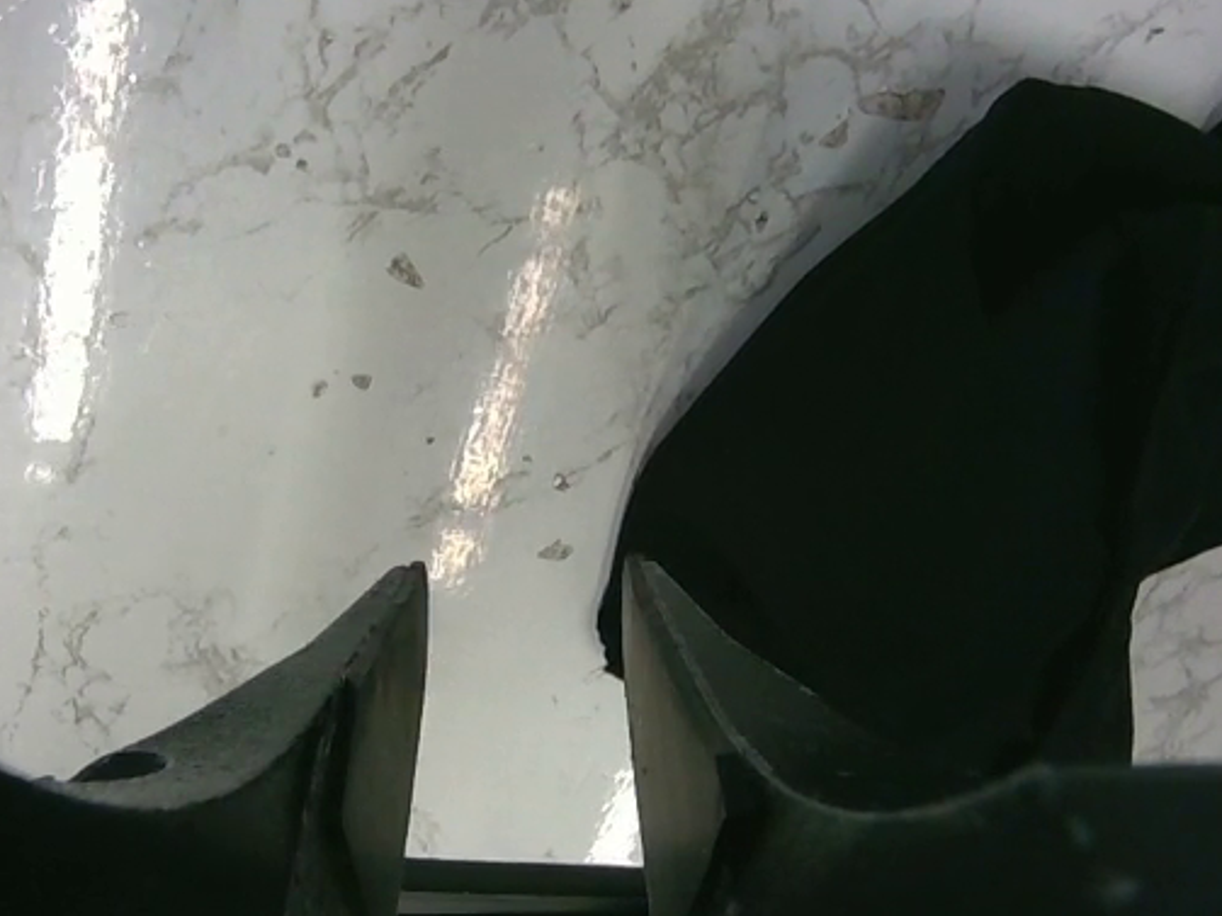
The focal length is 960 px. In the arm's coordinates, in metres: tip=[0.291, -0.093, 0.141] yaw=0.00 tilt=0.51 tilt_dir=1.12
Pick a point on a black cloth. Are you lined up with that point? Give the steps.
Black cloth: pixel (1016, 402)
Spot straight below the gripper: (416, 343)
Error right in the picture ≈ 0.148 m
Error up in the picture ≈ -0.009 m
Picture right, in the arm's axes = (cos(yaw), sin(yaw)) = (cos(0.00), sin(0.00)) = (1.000, 0.000)
Picture up, in the arm's axes = (-sin(yaw), cos(yaw)) = (0.000, 1.000)
Move = error right * picture right + error up * picture up = 0.148 * (1.000, 0.000) + (-0.009) * (0.000, 1.000) = (0.148, -0.009) m
Target = tip + move = (0.291, -0.093) + (0.148, -0.009) = (0.439, -0.102) m
Distance to move = sqrt(0.148^2 + (-0.009)^2) = 0.148 m
Lined up (within 0.02 m)? 0.148 >= 0.02, so no
